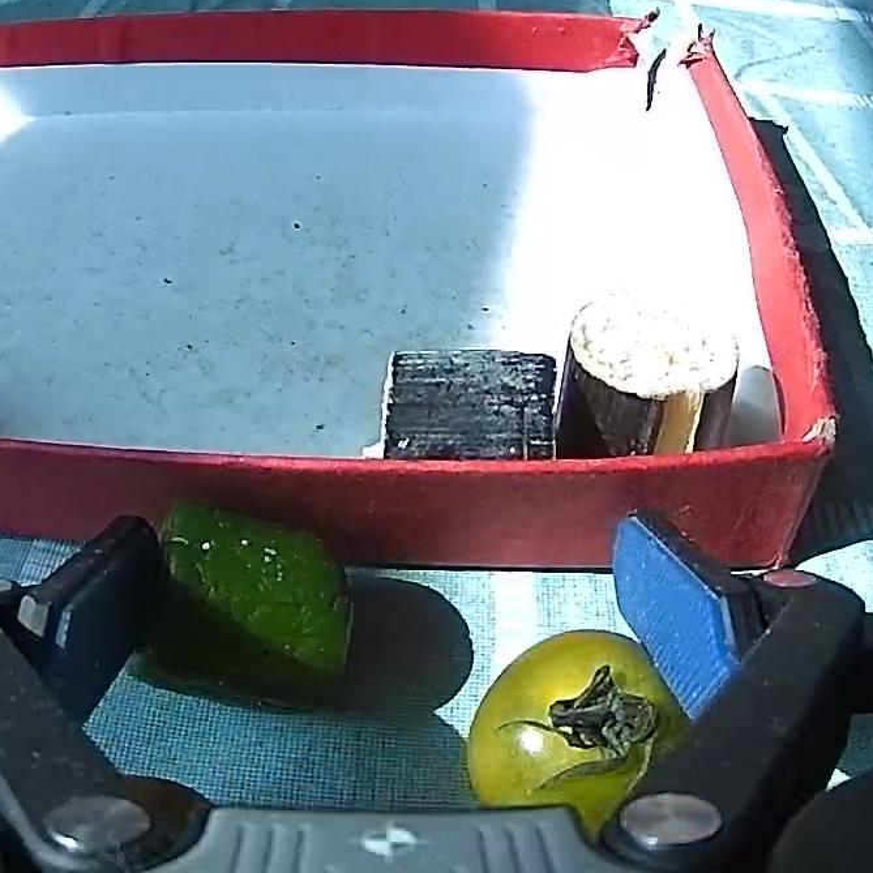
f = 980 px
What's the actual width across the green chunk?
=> 3cm.
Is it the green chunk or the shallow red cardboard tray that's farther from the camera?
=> The shallow red cardboard tray.
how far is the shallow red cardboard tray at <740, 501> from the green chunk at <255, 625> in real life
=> 9cm.
